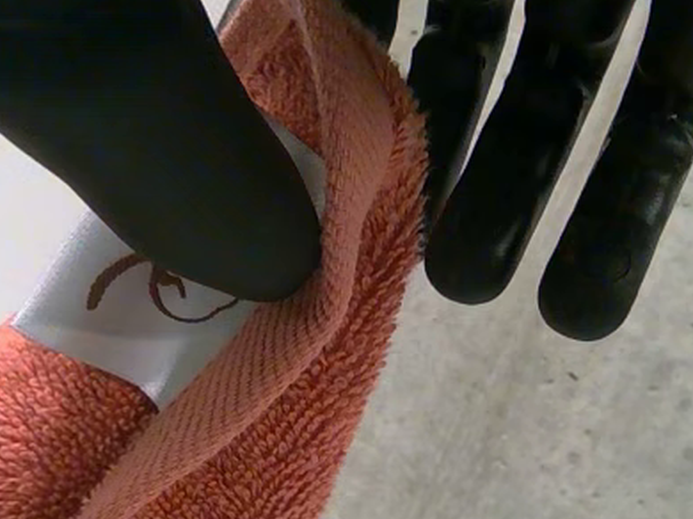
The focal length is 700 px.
depth at the point at (677, 317): 656 millimetres
the point at (441, 475) z distance from camera: 704 millimetres
Euclidean the point at (505, 413)–the point at (617, 464): 117 millimetres
sensor-to-point at (535, 500) distance: 658 millimetres
the point at (633, 484) range from camera: 626 millimetres
